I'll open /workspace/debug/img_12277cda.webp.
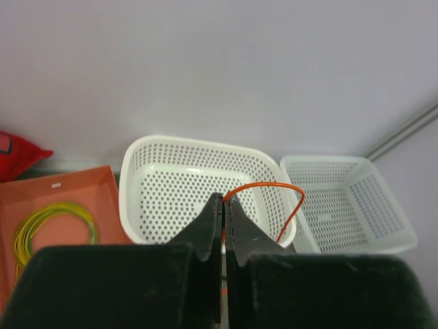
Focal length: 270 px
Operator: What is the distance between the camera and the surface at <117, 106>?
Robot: 46.7 cm
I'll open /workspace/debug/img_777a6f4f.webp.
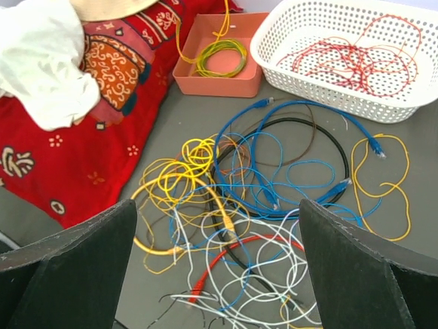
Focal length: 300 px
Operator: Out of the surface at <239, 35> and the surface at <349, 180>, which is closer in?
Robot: the surface at <349, 180>
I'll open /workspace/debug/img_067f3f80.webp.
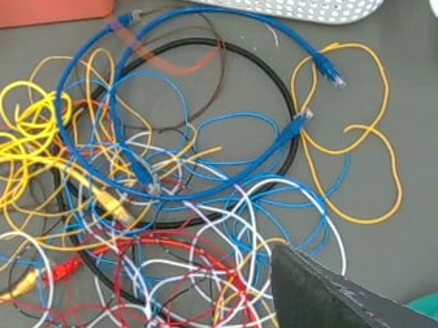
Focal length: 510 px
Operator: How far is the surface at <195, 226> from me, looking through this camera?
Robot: 48.4 cm
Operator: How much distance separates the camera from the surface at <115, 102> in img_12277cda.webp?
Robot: 45.7 cm
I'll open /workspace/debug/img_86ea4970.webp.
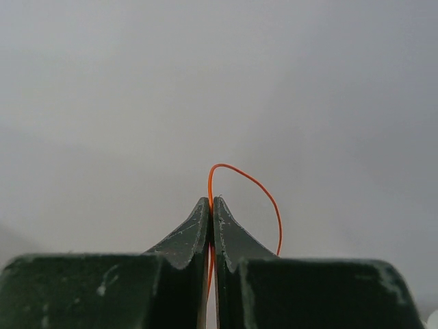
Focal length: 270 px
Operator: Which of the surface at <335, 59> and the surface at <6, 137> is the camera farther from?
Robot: the surface at <6, 137>
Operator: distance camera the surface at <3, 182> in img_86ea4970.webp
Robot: 46.5 cm
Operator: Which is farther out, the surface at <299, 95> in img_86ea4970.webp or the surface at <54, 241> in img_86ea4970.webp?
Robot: the surface at <54, 241> in img_86ea4970.webp
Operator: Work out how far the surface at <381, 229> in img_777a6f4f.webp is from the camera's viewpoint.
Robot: 45.9 cm
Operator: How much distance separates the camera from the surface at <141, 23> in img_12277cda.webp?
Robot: 35.3 cm
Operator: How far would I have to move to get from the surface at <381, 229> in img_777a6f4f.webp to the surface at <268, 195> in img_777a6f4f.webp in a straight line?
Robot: 18.7 cm
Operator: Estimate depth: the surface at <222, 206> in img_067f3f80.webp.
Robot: 48.7 cm
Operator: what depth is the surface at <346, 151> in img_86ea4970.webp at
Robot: 32.2 cm
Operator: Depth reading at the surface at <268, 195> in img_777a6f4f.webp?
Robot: 51.8 cm
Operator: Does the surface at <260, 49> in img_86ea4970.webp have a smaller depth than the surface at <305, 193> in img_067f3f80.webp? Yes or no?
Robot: yes
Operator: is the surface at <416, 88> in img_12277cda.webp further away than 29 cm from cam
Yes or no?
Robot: yes
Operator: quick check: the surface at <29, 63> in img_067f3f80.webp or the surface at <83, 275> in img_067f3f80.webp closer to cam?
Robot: the surface at <83, 275> in img_067f3f80.webp
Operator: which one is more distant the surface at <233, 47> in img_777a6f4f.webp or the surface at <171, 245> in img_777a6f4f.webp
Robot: the surface at <233, 47> in img_777a6f4f.webp
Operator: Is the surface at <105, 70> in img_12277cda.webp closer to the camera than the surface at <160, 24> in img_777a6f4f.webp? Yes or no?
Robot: yes
